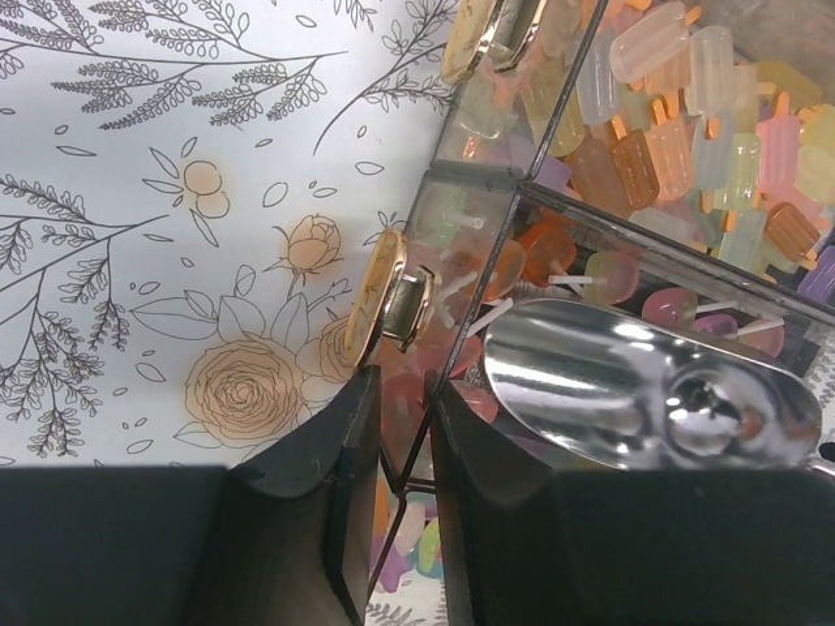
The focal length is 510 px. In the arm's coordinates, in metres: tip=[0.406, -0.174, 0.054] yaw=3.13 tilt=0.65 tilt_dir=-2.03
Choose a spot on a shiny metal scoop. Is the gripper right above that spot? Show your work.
Shiny metal scoop: at (633, 394)
Where the gripper would land: (402, 379)
Offset right in the picture ≈ 0.083 m
Offset up in the picture ≈ -0.016 m
Picture right, in the arm's axes = (cos(yaw), sin(yaw)) = (cos(3.13), sin(3.13)) = (-1.000, 0.012)
Picture up, in the arm's axes = (-sin(yaw), cos(yaw)) = (-0.012, -1.000)
Move = offset right · picture right + offset up · picture up = 0.083 · (-1.000, 0.012) + (-0.016) · (-0.012, -1.000) = (-0.083, 0.017) m
New position = tip + move = (0.406, -0.174) + (-0.083, 0.017) = (0.323, -0.157) m
Distance to move = √((-0.083)² + 0.017²) = 0.085 m
Lined up (within 0.02 m)? 0.085 ≥ 0.02, so no
